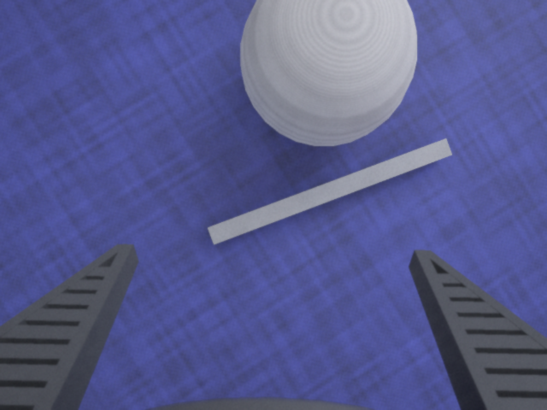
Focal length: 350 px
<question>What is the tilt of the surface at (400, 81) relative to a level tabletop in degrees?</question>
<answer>53°</answer>
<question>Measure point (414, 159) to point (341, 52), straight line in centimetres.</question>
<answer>7.6 cm</answer>
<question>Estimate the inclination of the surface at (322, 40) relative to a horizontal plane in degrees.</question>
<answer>21°</answer>
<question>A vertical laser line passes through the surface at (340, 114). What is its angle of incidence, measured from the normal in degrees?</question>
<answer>50°</answer>
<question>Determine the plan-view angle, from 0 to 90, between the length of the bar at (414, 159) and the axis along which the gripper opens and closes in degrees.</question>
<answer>22°</answer>
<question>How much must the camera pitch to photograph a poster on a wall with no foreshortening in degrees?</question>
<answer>87°</answer>
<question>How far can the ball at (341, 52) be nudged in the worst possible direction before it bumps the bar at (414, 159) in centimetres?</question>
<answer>1.8 cm</answer>
